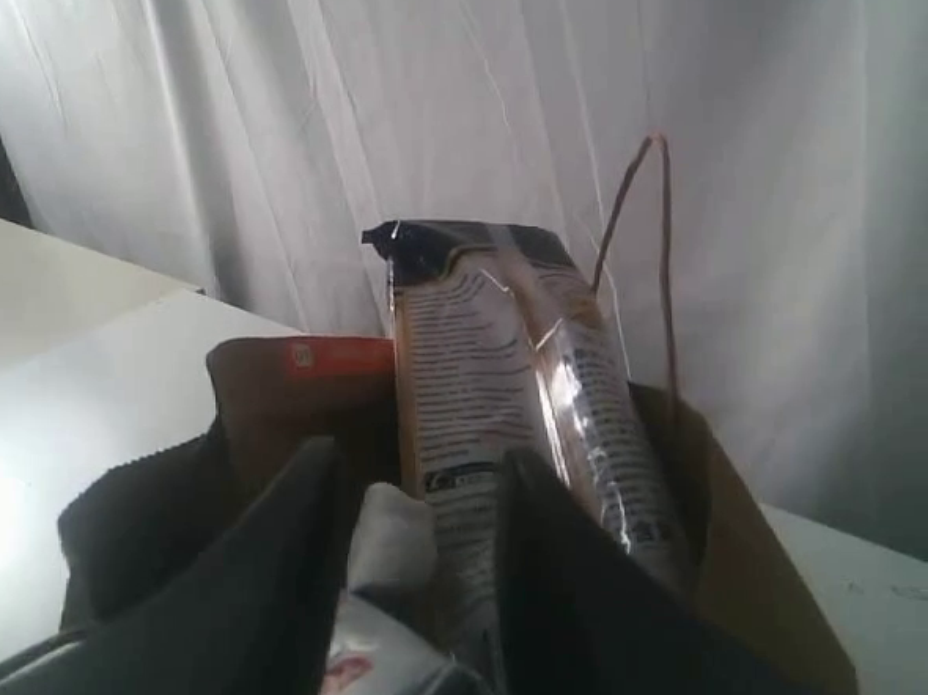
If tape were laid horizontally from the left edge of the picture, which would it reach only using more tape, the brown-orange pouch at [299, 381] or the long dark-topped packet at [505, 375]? The long dark-topped packet.
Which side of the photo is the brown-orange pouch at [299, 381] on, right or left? Left.
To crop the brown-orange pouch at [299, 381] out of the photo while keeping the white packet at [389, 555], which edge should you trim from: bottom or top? Top.
